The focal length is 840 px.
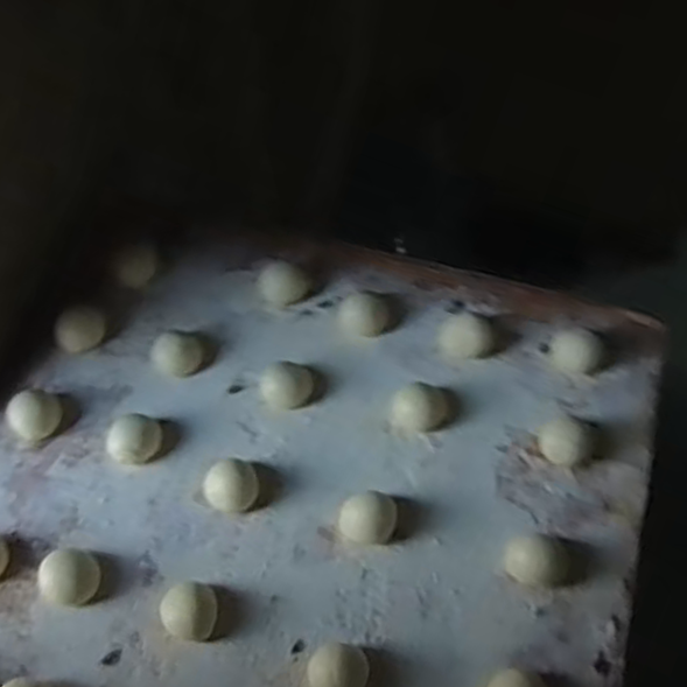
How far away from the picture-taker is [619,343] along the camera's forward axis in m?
0.600

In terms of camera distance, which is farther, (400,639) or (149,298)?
(149,298)

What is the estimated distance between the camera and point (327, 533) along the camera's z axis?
0.517 metres

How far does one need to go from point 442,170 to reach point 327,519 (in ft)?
3.327

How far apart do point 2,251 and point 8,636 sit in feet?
0.836

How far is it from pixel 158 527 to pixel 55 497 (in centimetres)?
7.0

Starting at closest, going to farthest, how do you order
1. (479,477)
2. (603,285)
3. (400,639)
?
(400,639) → (479,477) → (603,285)

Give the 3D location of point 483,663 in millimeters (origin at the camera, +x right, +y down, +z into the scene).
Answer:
(81, 185, 477)

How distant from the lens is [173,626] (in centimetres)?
46.8

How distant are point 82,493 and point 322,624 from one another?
0.175 meters

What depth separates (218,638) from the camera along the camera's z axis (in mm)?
478

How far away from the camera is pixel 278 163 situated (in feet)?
4.396

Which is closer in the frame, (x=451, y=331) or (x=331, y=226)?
(x=451, y=331)

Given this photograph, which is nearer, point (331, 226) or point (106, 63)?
point (106, 63)

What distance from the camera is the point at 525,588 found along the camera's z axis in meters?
0.499

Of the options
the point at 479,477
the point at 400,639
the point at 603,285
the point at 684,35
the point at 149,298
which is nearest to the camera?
the point at 400,639

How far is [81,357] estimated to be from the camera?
0.578 metres

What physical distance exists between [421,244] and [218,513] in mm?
1019

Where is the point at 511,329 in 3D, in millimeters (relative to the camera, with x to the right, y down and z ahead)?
(118, -8, 609)

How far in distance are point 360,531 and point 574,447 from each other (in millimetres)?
150

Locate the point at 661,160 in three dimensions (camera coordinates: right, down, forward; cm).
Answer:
(50.2, -28.4, 141.6)

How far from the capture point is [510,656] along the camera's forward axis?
479 mm

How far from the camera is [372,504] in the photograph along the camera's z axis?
0.508 m
